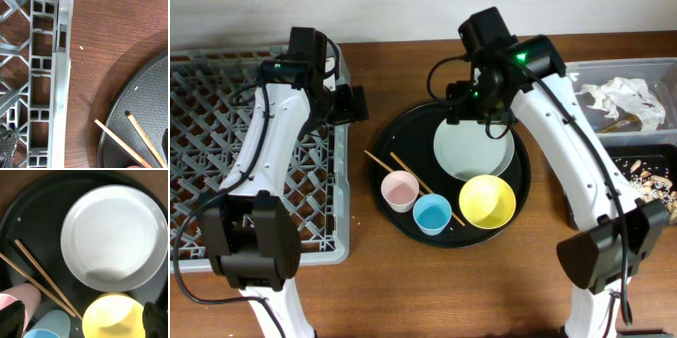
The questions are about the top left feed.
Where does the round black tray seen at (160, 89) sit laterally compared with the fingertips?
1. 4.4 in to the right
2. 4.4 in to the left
1. 4.4 in to the right

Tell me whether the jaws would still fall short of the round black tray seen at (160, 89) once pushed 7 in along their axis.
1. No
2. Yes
1. No

